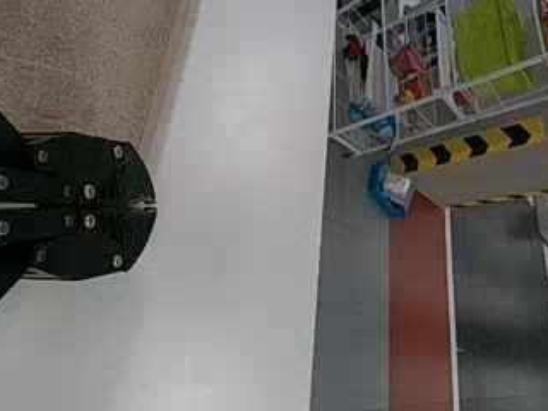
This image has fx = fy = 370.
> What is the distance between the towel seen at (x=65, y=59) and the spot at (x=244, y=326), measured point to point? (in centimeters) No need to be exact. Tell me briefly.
As the crow flies, the towel seen at (x=65, y=59) to the spot at (x=244, y=326) is 22 cm.
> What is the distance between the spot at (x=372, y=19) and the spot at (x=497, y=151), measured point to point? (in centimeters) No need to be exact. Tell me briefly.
As the crow flies, the spot at (x=372, y=19) to the spot at (x=497, y=151) is 104 cm.
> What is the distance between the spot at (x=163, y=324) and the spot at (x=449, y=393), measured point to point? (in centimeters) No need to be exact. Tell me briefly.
As the crow flies, the spot at (x=163, y=324) to the spot at (x=449, y=393) is 269 cm.
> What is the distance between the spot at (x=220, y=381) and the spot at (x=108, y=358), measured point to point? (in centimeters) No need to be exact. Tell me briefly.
As the crow flies, the spot at (x=220, y=381) to the spot at (x=108, y=358) is 8 cm.
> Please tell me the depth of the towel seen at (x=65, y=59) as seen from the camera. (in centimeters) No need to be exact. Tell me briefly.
The camera sees the towel seen at (x=65, y=59) at a depth of 23 cm.
